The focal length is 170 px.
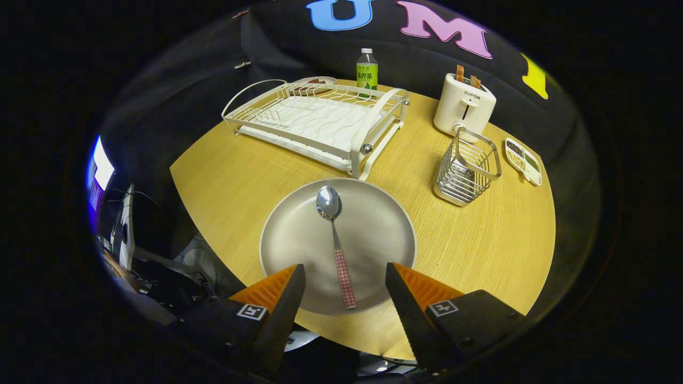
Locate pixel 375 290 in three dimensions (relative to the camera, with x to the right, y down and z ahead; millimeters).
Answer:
(33, 120, 171)

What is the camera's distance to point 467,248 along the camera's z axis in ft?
0.65

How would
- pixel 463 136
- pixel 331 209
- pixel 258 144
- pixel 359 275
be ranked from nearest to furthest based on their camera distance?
pixel 359 275, pixel 331 209, pixel 463 136, pixel 258 144

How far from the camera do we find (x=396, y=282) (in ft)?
0.37

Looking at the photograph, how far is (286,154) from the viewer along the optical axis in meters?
0.33

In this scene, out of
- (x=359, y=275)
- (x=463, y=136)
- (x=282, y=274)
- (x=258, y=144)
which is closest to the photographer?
(x=282, y=274)

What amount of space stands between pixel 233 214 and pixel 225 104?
2.818ft

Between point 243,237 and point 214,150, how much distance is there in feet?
1.12

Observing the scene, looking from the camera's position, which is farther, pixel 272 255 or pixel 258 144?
pixel 258 144

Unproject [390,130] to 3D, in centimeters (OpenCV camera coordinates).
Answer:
(9.1, -16.1, 32.7)

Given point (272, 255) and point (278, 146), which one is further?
point (278, 146)

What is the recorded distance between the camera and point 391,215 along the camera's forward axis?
21.4 cm

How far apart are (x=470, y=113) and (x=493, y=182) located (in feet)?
0.55

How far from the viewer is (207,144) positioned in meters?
0.41

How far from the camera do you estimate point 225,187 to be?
0.30 metres

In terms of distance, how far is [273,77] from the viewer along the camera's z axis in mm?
711

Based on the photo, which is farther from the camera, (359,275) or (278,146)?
(278,146)

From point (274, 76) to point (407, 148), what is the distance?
0.98 metres

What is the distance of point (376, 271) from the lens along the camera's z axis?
0.19 metres

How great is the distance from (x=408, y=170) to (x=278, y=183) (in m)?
0.23

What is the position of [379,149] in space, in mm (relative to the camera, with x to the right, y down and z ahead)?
(58, -100, 292)

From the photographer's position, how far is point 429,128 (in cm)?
35.2

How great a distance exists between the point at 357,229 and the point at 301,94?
1.704ft
